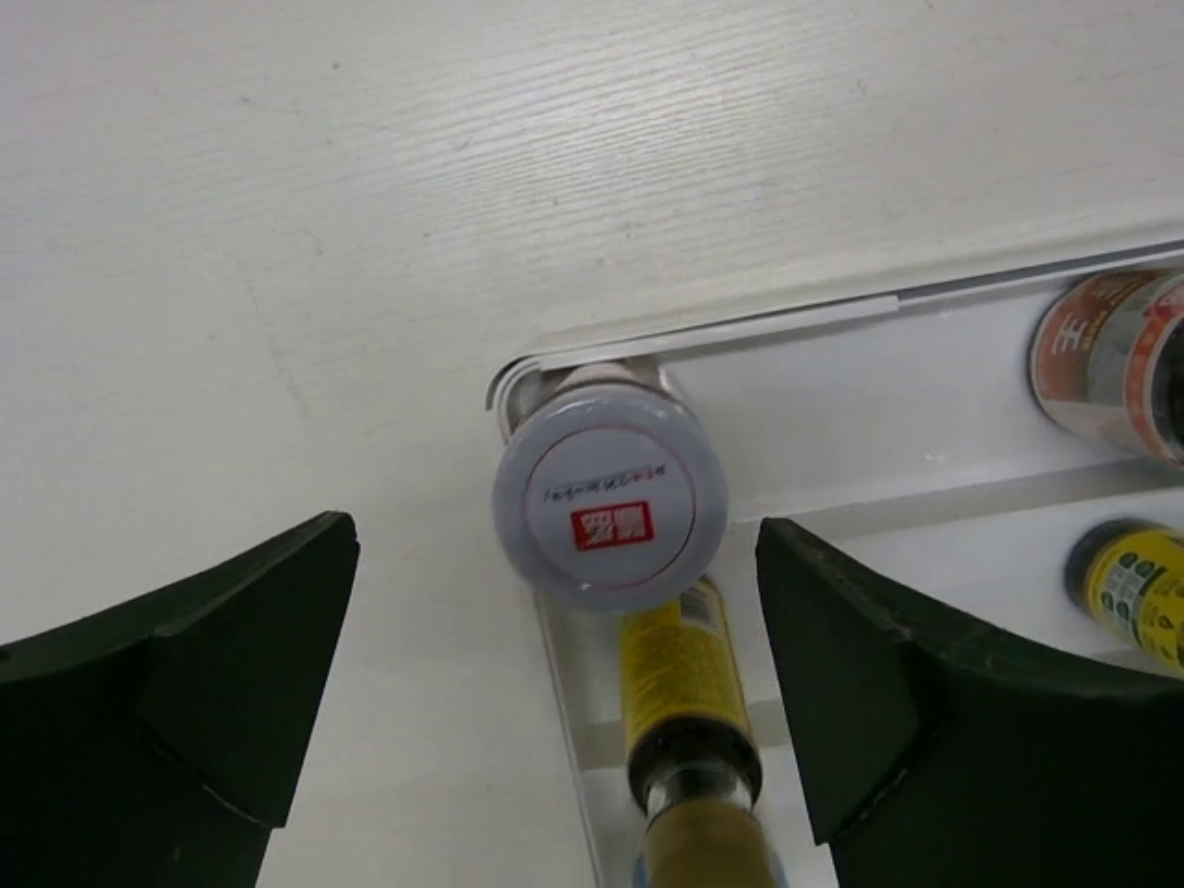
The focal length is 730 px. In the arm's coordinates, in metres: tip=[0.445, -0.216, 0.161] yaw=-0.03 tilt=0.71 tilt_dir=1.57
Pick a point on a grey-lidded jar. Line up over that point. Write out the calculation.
Grey-lidded jar: pixel (611, 491)
Spot straight below the gripper: (562, 489)
Gap right in the picture ~ 0.013 m
Gap up in the picture ~ -0.001 m
Picture right, in the arm's axes = (cos(yaw), sin(yaw)) = (cos(-0.03), sin(-0.03)) = (1.000, -0.030)
Picture up, in the arm's axes = (-sin(yaw), cos(yaw)) = (0.030, 1.000)
Move = gap right * picture right + gap up * picture up = 0.013 * (1.000, -0.030) + (-0.001) * (0.030, 1.000) = (0.013, -0.001) m
Target = tip + move = (0.445, -0.216) + (0.013, -0.001) = (0.458, -0.217) m
Length of the move = sqrt(0.013**2 + (-0.001)**2) = 0.013 m
Lined up to begin with (within 0.02 m)? 0.013 < 0.02, so yes
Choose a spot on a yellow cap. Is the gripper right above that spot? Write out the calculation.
Yellow cap: pixel (705, 842)
Spot straight below the gripper: (562, 489)
Gap right in the picture ~ 0.034 m
Gap up in the picture ~ -0.069 m
Picture right, in the arm's axes = (cos(yaw), sin(yaw)) = (cos(-0.03), sin(-0.03)) = (1.000, -0.030)
Picture up, in the arm's axes = (-sin(yaw), cos(yaw)) = (0.030, 1.000)
Move = gap right * picture right + gap up * picture up = 0.034 * (1.000, -0.030) + (-0.069) * (0.030, 1.000) = (0.032, -0.070) m
Target = tip + move = (0.445, -0.216) + (0.032, -0.070) = (0.477, -0.286) m
Length of the move = sqrt(0.032**2 + (-0.070)**2) = 0.077 m
Lined up (within 0.02 m)? 0.077 >= 0.02, so no
